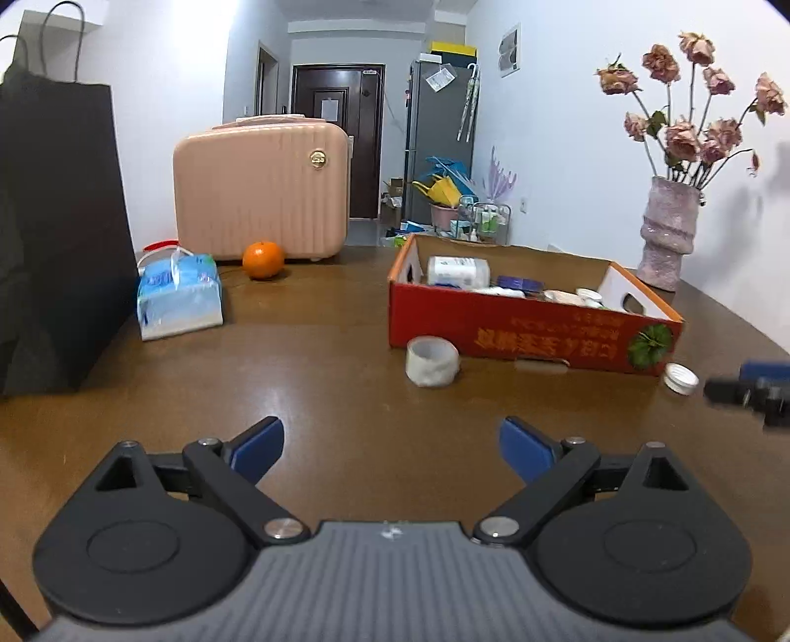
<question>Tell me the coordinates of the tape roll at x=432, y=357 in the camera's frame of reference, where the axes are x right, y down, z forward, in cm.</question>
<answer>(3.5, 2.5, 32.9)</answer>
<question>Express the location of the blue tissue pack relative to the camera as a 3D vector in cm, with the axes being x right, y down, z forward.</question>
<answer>(-23.0, -4.0, 35.0)</answer>
